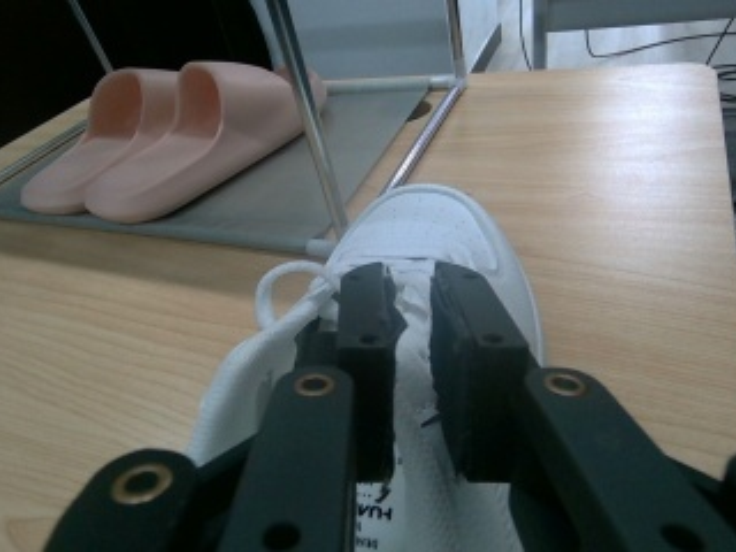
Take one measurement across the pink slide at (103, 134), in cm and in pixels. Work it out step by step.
Real size ≈ 17.8 cm
Endpoints: (30, 208), (166, 72)
Apparent size = √((166 - 30)² + (208 - 72)²) = 192 px
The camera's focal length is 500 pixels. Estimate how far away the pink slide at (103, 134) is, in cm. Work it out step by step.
Distance = focal length · real size / apparent size = 500 · 17.8 / 192 = 46.4 cm
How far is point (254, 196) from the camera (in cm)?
40.1
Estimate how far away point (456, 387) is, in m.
0.085
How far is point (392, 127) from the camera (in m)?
0.439
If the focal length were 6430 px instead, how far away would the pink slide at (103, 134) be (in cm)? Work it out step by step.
Distance = focal length · real size / apparent size = 6430 · 17.8 / 192 = 596.1 cm
